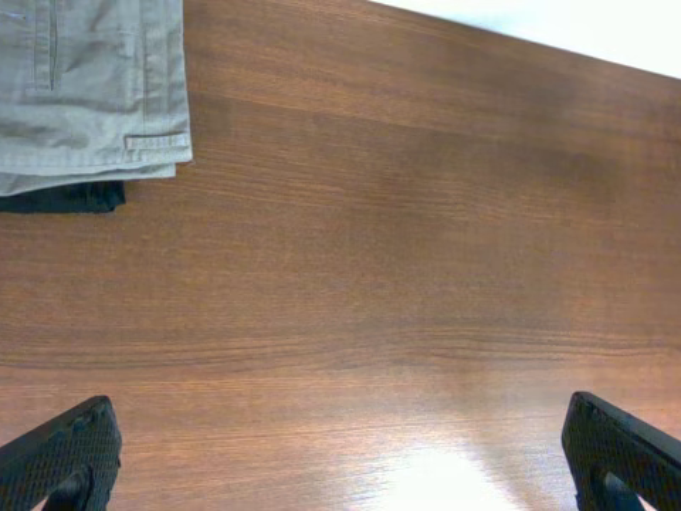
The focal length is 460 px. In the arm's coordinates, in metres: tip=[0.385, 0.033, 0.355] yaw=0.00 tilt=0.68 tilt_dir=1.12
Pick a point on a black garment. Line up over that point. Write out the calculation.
Black garment: at (82, 198)
Going straight down, the gripper lands at: (216, 344)
Error right in the picture ≈ -0.122 m
Error up in the picture ≈ 0.129 m
Picture right, in the arm's axes = (cos(yaw), sin(yaw)) = (cos(0.00), sin(0.00)) = (1.000, 0.000)
Picture up, in the arm's axes = (-sin(yaw), cos(yaw)) = (0.000, 1.000)
Move = error right * picture right + error up * picture up = -0.122 * (1.000, 0.000) + 0.129 * (0.000, 1.000) = (-0.122, 0.129) m
New position = tip + move = (0.385, 0.033) + (-0.122, 0.129) = (0.263, 0.162) m
Length of the move = sqrt((-0.122)^2 + 0.129^2) = 0.178 m
Already lined up (within 0.02 m)? 0.178 >= 0.02, so no
